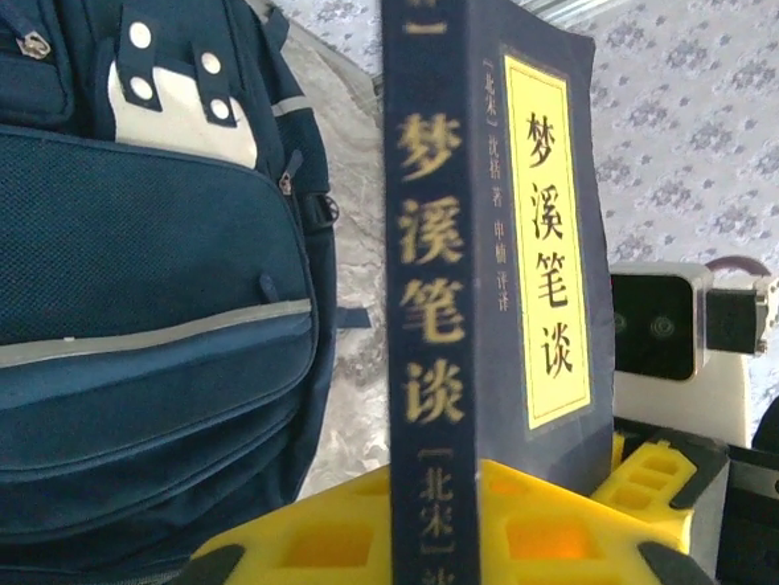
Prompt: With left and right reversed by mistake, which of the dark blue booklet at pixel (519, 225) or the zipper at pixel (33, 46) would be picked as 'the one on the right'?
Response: The zipper.

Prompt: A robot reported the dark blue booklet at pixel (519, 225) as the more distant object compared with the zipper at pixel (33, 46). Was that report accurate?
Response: No.

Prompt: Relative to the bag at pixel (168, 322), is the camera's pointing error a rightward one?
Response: Yes.

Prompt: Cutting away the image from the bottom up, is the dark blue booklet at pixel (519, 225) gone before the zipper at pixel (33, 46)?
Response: Yes.

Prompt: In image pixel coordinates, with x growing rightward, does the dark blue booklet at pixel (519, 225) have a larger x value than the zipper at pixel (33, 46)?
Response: Yes.

